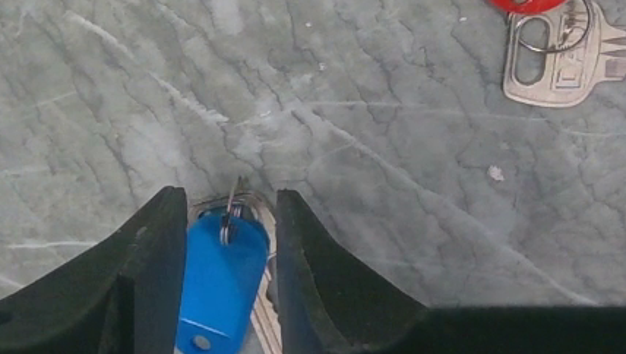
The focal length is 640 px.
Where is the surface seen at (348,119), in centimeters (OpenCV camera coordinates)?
(0.8, -1.4, 15.3)

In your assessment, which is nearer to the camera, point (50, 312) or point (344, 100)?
point (50, 312)

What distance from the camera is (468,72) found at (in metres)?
0.147

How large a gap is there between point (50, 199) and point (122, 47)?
4.9 centimetres

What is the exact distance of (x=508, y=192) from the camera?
15.7cm

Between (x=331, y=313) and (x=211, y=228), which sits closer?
(x=331, y=313)

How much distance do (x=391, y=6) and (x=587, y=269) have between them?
81 millimetres

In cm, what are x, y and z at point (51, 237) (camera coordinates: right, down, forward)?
(-7.3, 1.7, 17.3)

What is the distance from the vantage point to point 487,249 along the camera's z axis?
164 mm

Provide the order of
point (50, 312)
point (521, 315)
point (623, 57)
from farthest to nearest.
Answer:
1. point (623, 57)
2. point (50, 312)
3. point (521, 315)

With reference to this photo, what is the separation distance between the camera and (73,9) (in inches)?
5.81

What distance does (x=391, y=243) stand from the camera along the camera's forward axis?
0.542ft

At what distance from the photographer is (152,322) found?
0.331ft

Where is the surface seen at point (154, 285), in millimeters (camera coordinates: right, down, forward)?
(-26, 18, 102)

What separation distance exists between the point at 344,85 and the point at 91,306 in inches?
3.52

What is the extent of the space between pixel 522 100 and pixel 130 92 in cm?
9.3

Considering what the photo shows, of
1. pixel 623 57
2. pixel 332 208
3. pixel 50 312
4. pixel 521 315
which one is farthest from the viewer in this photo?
pixel 332 208

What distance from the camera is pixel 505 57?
14.4 centimetres

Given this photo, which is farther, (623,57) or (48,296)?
(623,57)

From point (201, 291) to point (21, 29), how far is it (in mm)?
82

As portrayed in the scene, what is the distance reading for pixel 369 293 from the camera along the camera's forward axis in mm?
86

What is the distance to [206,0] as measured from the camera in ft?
0.473
